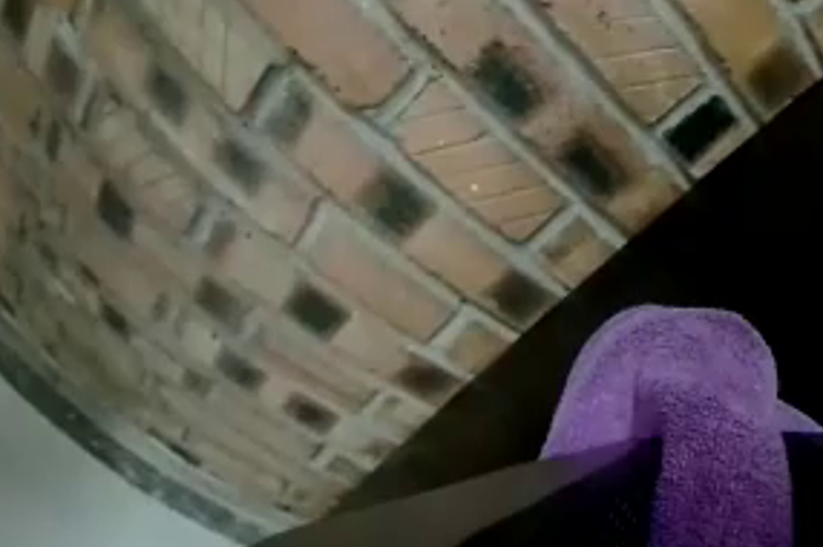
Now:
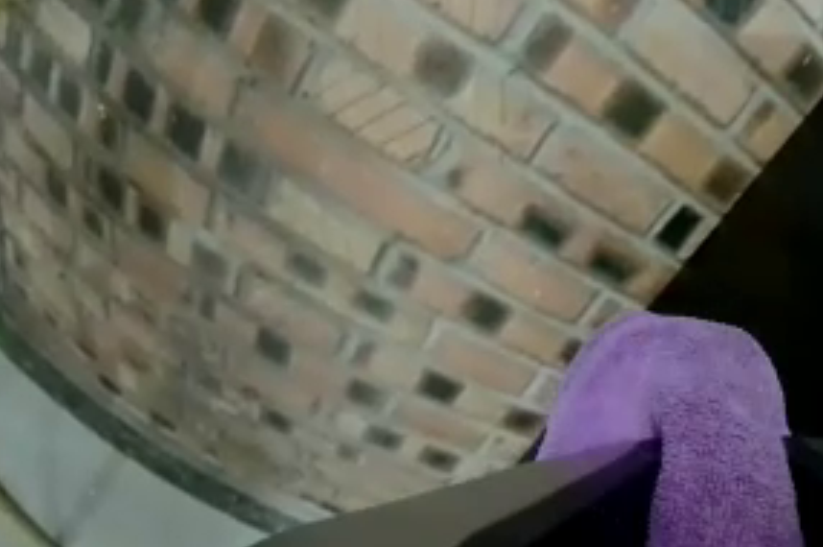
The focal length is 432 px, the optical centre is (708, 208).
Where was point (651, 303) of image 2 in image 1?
[636, 236]
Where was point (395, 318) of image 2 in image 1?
[266, 190]
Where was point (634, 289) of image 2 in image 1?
[617, 209]
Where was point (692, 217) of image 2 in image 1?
[721, 117]
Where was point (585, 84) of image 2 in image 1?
out of view
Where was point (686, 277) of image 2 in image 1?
[688, 203]
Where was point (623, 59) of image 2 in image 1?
out of view
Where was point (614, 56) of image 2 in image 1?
out of view
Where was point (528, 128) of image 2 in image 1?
out of view
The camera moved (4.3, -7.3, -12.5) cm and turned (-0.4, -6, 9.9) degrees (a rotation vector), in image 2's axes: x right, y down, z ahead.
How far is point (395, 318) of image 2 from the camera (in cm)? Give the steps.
Match in image 1: (266, 190)
Lens distortion: too large to triangulate
Depth by eye ≈ 36.7 cm
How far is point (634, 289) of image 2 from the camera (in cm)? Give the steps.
Match in image 1: (617, 209)
Lens distortion: small
With the camera's turn undone = (617, 209) rotated by (0.4, 6, -9.9) degrees = (664, 218)
Disparity in y = 218 - 289 = -71 px
Pixels from centre = 218 - 208 = 10 px
Depth = (focal length · move down - pixels from centre · move ahead) / disparity = (432 · (-7.3) - 10 · (-12.5)) / (-71) = (-3153.6 - (-125)) / (-71) = -3028.6 / (-71) = 42.7 cm
